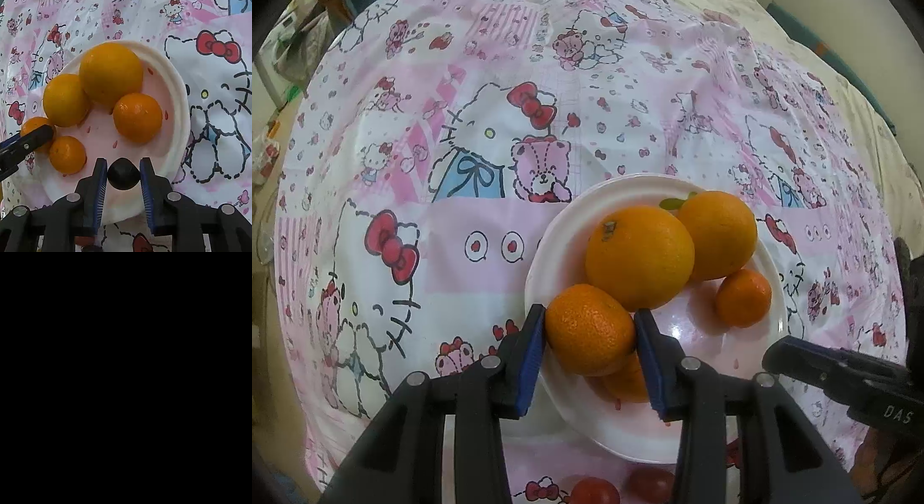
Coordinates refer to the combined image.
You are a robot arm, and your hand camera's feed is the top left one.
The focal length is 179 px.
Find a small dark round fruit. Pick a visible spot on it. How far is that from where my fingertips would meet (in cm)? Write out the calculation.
Where the fingertips would meet: pixel (124, 168), depth ≈ 12.9 cm
Small dark round fruit: pixel (123, 174), depth ≈ 11.2 cm
Forward = object depth - fingertip depth = 11.2 - 12.9 = -1.7 cm
Right of the fingertips ≈ -0.1 cm
Down from the fingertips ≈ -0.1 cm
Straight-line distance = sqrt(forward^2 + right^2 + down^2) = sqrt((-1.7)^2 + (-0.1)^2 + (-0.1)^2) = 1.7 cm
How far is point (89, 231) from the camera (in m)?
0.063
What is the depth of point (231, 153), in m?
0.114
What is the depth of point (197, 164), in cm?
13.0
